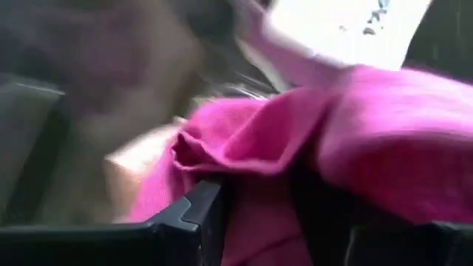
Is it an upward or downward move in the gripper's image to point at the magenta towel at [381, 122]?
up

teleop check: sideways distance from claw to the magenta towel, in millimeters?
right: 29 mm

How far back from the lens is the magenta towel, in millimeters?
approximately 66 mm

